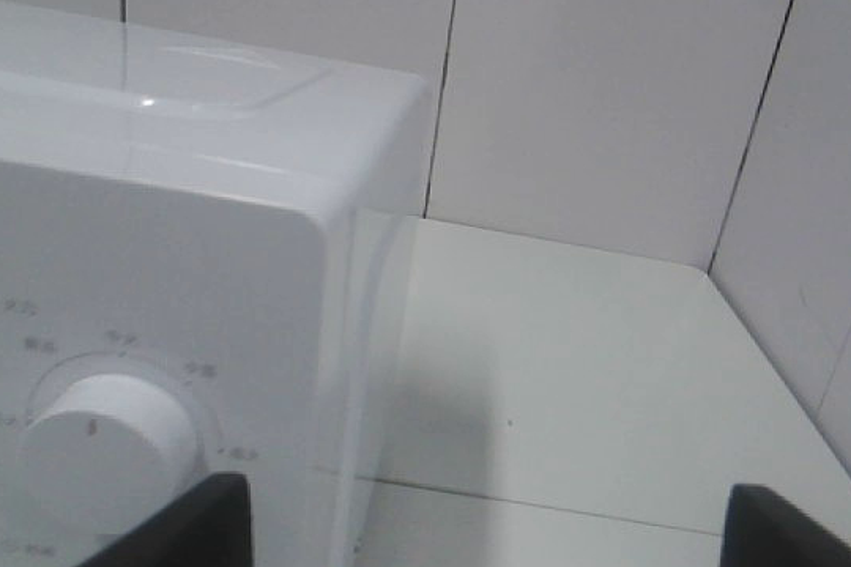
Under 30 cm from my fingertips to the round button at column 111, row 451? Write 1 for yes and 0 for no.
1
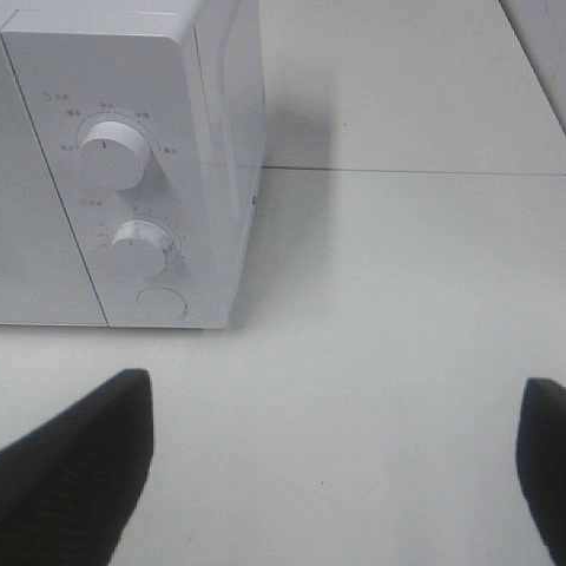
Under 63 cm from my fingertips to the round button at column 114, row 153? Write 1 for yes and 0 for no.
1
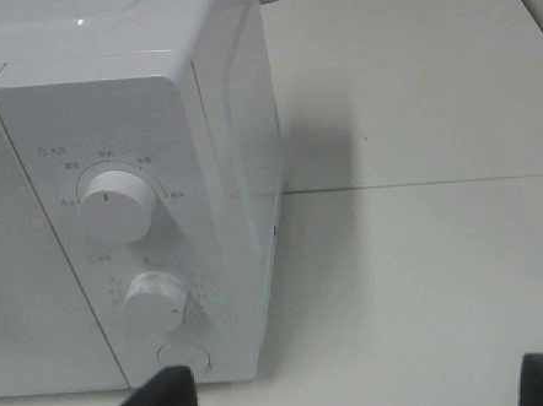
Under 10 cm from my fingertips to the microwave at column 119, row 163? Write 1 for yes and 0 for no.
0
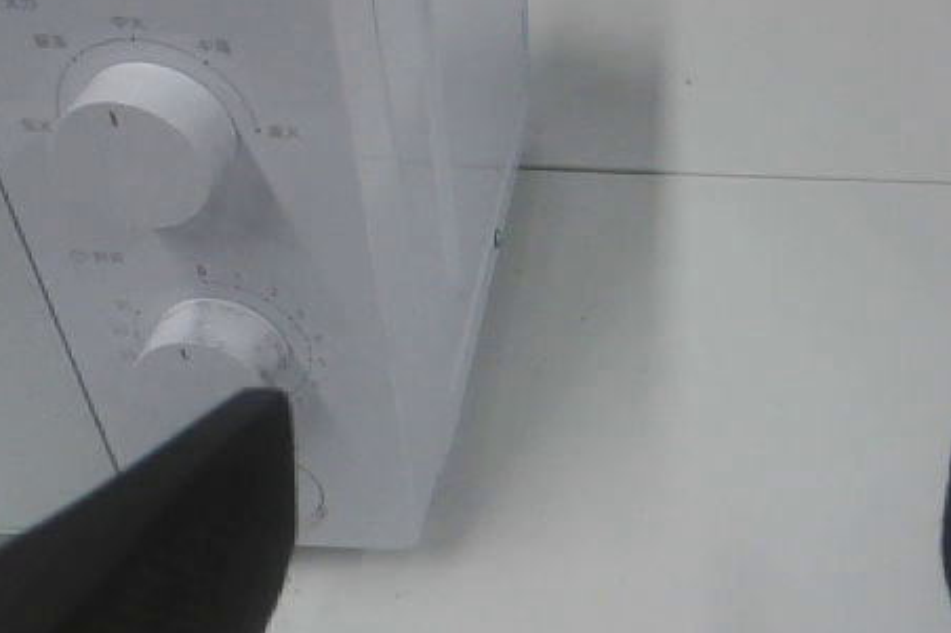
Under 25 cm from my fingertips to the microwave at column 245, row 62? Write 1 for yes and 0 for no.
1
